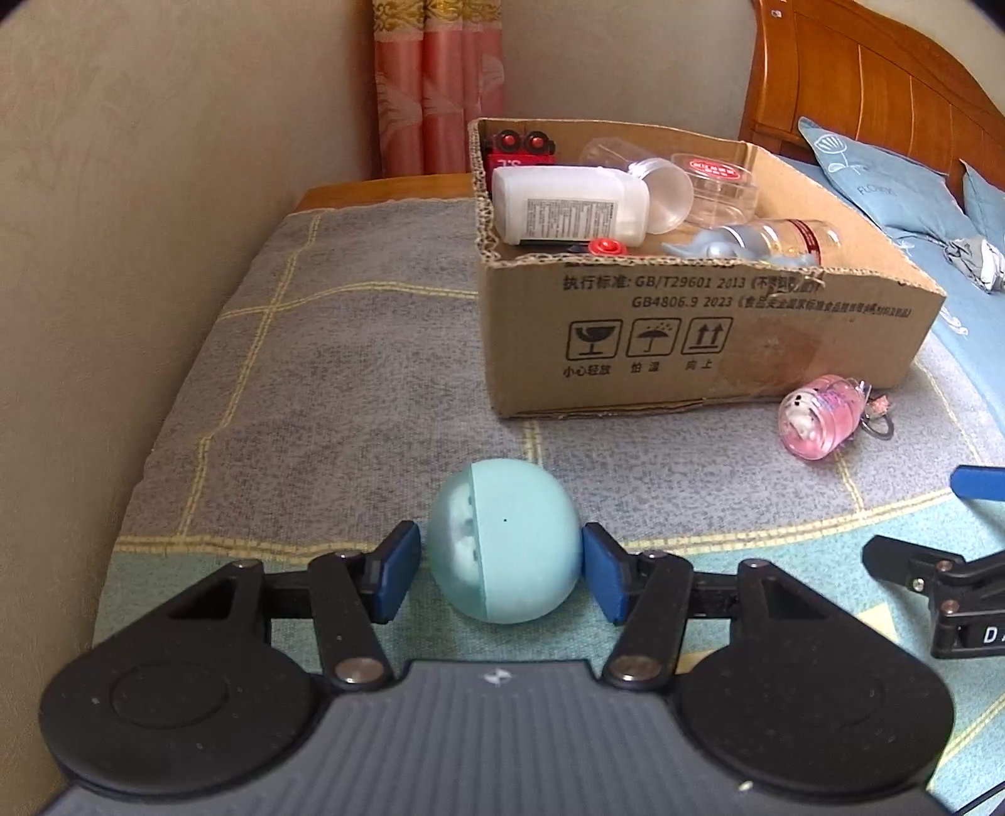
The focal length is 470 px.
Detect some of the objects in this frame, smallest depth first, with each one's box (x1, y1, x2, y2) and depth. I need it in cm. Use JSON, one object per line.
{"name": "cardboard box", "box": [469, 119, 945, 416], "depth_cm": 16.7}
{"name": "pink keychain bottle", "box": [778, 375, 869, 461], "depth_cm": 17.5}
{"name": "clear plastic bottle", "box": [663, 219, 844, 267], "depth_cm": 21.1}
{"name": "white plastic bottle", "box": [492, 165, 649, 247], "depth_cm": 23.3}
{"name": "clear plastic cup", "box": [580, 137, 693, 235], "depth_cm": 27.1}
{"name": "clear plastic cup", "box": [671, 154, 759, 228], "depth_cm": 28.5}
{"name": "red toy", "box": [483, 129, 555, 191], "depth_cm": 29.4}
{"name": "pink curtain", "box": [374, 0, 504, 176], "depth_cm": 50.6}

